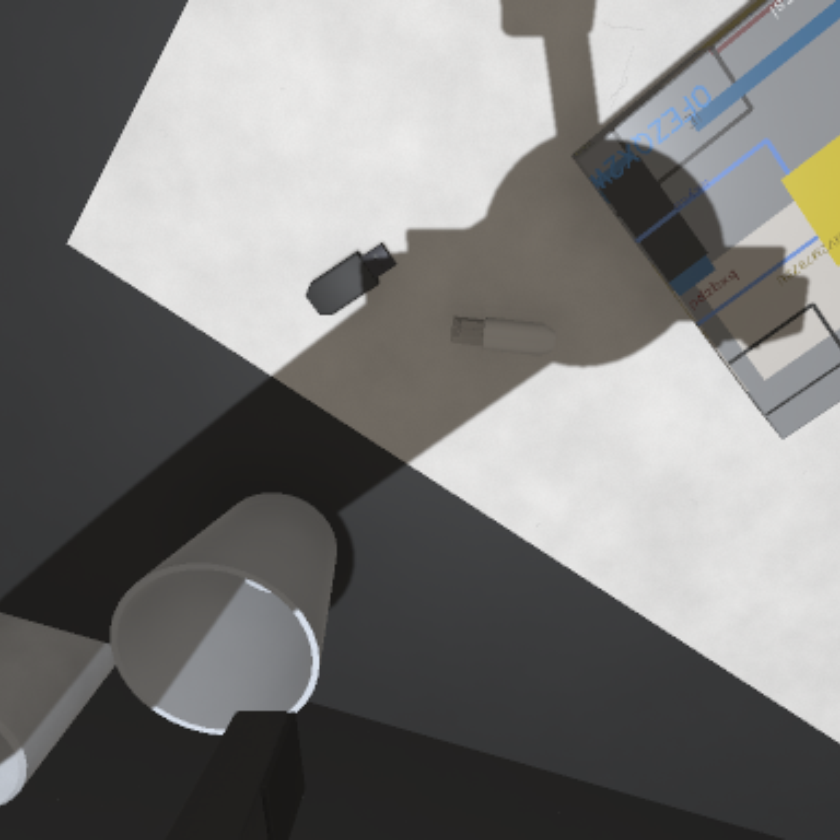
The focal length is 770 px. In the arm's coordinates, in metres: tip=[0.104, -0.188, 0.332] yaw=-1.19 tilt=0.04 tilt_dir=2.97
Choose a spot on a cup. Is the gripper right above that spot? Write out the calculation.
Cup: pixel (230, 622)
Spot straight below the gripper: (545, 331)
Gap right in the picture ≈ -0.165 m
Gap up in the picture ≈ -0.151 m
Picture right, in the arm's axes = (cos(yaw), sin(yaw)) = (cos(-1.19), sin(-1.19)) = (0.372, -0.928)
Picture up, in the arm's axes = (-sin(yaw), cos(yaw)) = (0.928, 0.372)
Move = gap right × picture right + gap up × picture up = -0.165 × (0.372, -0.928) + (-0.151) × (0.928, 0.372) = (-0.202, 0.097) m
New position = tip + move = (0.104, -0.188) + (-0.202, 0.097) = (-0.098, -0.091) m
Distance to move = √((-0.202)² + 0.097²) = 0.224 m
Lined up (within 0.02 m)? 0.224 ≥ 0.02, so no
